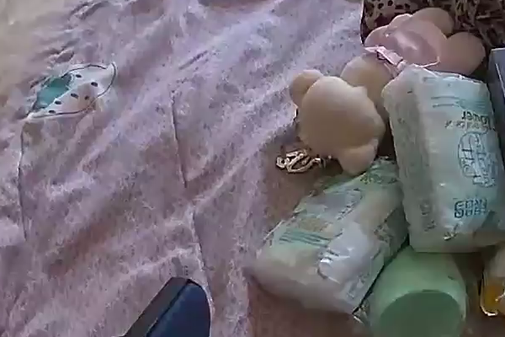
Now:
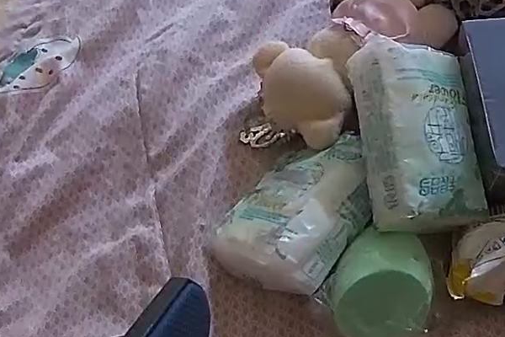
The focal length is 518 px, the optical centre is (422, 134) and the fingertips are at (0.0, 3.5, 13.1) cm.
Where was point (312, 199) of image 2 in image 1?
[351, 222]
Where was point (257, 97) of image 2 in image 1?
[293, 123]
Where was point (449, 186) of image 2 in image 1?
[482, 208]
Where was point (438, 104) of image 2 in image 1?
[470, 130]
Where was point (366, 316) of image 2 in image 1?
[403, 334]
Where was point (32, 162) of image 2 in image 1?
[70, 185]
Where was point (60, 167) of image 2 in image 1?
[97, 190]
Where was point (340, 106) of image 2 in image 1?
[375, 133]
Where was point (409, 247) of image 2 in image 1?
[444, 266]
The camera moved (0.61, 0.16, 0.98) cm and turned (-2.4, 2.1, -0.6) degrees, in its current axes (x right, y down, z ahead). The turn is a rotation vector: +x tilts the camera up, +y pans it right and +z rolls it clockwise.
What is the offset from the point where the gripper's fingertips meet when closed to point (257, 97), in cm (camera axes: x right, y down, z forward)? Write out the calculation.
Same point in image 1: (293, 123)
Lens distortion: too large to triangulate
Estimated depth ≈ 25.9 cm
Right of the camera ≈ -8.5 cm
Down from the camera ≈ -1.9 cm
Offset = (right, down, depth) − fingertips = (-8.5, -1.9, 25.9) − (0.0, 3.5, 13.1) = (-8.5, -5.4, 12.8) cm
Between the fingers? no
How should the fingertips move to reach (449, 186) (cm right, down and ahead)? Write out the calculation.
Same point in image 1: (482, 208)
Lens distortion: small
With the camera's turn undone = (482, 208) rotated by (2.4, -2.1, 0.6) degrees = (462, 186)
Disparity in x = 462 − 449 = 13 px
Pixels from centre = 462 − 422 = 40 px
Depth = (focal length × move right − pixels from centre × move ahead) / disparity = (518 × 0.61 − 40 × 0.98) / 13 = (315.98 − 39.2) / 13 = 276.78 / 13 = 21.3 cm
Right of the camera = (x − centre x) × depth / focal length = (449 − 422) × 21.3 / 518 = 1.1 cm
Down from the camera = (y − centre y) × depth / focal length = (186 − 134) × 21.3 / 518 = 2.1 cm
Offset = (right, down, depth) − fingertips = (1.1, 2.1, 21.3) − (0.0, 3.5, 13.1) = (1.1, -1.4, 8.2) cm
Between the fingers? no
